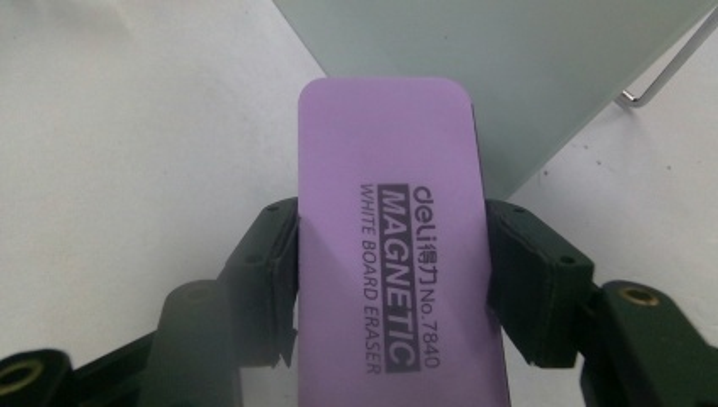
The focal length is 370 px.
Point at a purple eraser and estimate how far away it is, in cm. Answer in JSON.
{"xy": [400, 334], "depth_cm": 7.8}
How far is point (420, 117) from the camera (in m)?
0.089
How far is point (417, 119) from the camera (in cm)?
8.9
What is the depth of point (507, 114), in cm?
12.8
